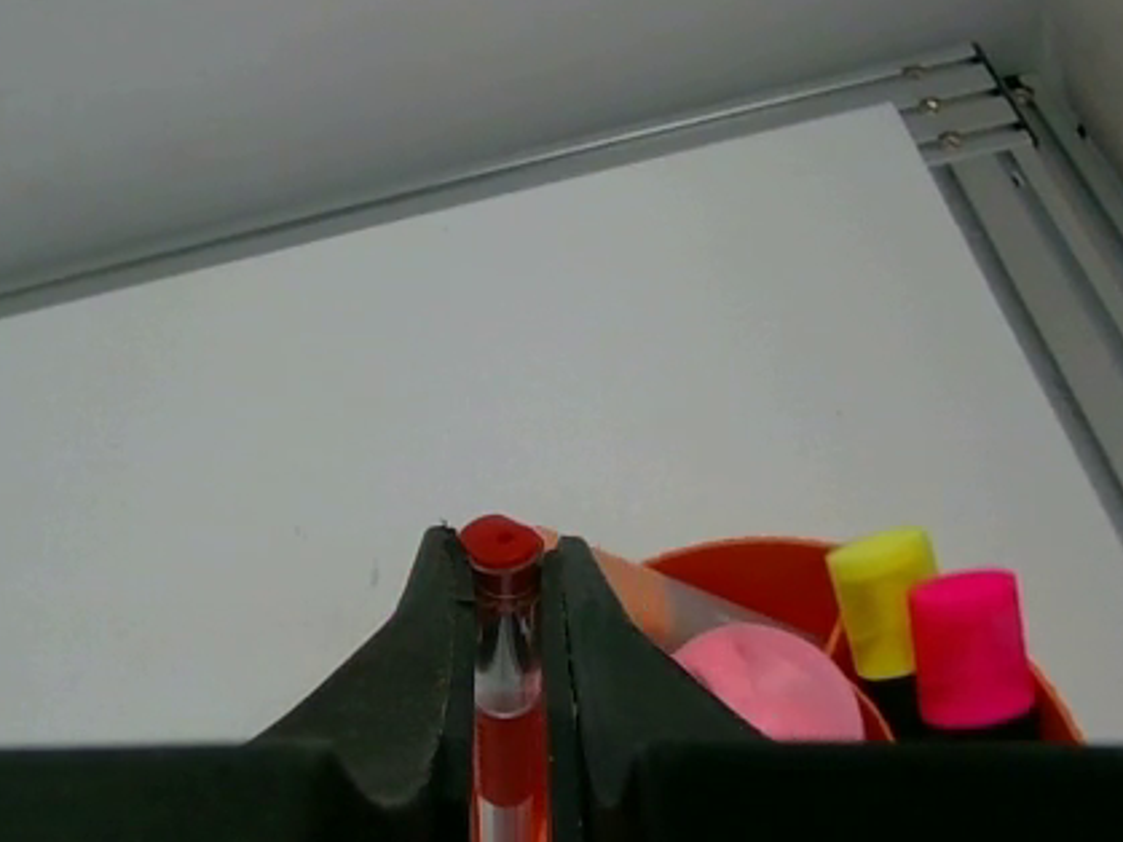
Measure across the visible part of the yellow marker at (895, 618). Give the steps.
True size ≈ 3.4 cm
Endpoints: (874, 534), (909, 674)
Size in the image = √((909 − 874)² + (674 − 534)²) = 144 px
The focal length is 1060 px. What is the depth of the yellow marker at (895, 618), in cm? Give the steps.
Distance from the camera = focal length × true size / size in the image = 1060 × 3.4 / 144 = 25.0 cm
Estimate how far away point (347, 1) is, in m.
0.54
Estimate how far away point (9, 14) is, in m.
0.53
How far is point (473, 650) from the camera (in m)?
0.11
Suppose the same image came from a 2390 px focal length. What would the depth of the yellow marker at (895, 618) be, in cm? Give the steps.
Distance from the camera = focal length × true size / size in the image = 2390 × 3.4 / 144 = 56.4 cm
